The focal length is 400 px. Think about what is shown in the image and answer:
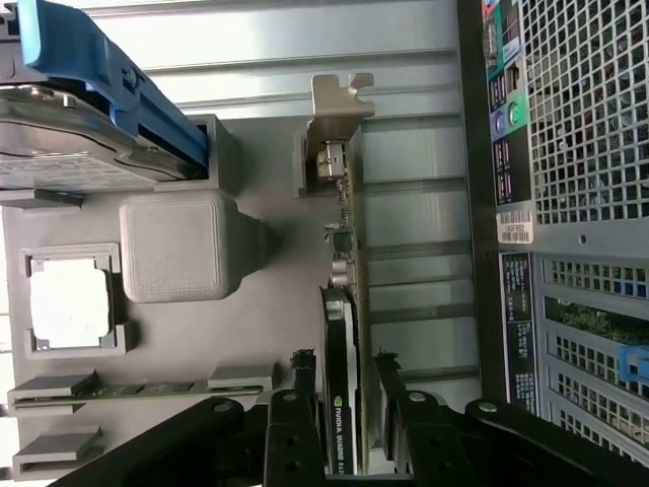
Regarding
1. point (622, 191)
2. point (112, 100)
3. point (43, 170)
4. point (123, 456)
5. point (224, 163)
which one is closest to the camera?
point (123, 456)

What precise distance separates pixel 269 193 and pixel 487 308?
0.485 ft

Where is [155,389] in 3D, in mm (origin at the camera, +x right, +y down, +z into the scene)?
(-97, 81, 229)

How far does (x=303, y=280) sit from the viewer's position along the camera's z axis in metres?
0.245

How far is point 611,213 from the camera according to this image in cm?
14.4

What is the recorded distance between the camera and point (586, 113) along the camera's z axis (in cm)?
15.4

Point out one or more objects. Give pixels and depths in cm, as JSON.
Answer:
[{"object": "gpu", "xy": [340, 303], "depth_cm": 17.1}, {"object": "blue rail", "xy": [112, 81], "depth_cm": 10.3}]

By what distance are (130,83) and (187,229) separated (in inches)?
2.03

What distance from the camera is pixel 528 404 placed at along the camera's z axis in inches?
9.26

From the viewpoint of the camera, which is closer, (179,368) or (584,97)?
(584,97)

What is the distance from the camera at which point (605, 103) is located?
0.142 metres

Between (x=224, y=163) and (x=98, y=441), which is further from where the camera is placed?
(x=98, y=441)

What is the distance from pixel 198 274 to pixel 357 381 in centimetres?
9.6

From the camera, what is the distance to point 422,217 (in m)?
0.249

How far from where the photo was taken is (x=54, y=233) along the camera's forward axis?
240 mm

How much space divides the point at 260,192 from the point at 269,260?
42mm

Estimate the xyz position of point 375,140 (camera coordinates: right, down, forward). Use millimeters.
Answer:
(32, -67, 248)

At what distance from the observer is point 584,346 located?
0.636 ft
